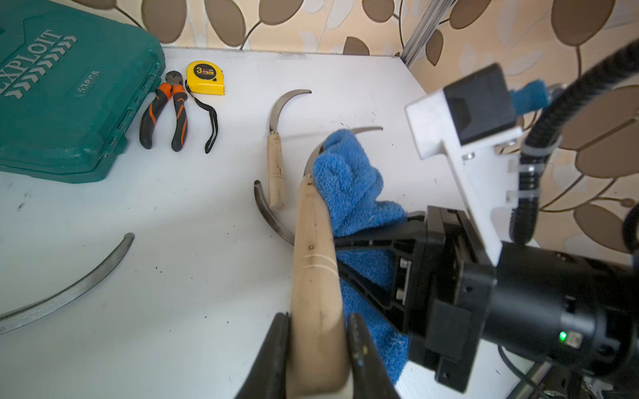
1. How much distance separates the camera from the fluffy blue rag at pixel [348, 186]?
~15.9 centimeters
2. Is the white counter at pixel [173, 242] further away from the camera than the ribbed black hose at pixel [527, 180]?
yes
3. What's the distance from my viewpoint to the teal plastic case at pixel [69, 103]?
~25.7 centimeters
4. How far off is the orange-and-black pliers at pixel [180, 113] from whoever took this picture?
~33.4 centimeters
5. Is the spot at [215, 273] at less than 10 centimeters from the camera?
no
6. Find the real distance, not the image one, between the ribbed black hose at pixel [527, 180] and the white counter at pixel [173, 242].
~33.3 centimeters
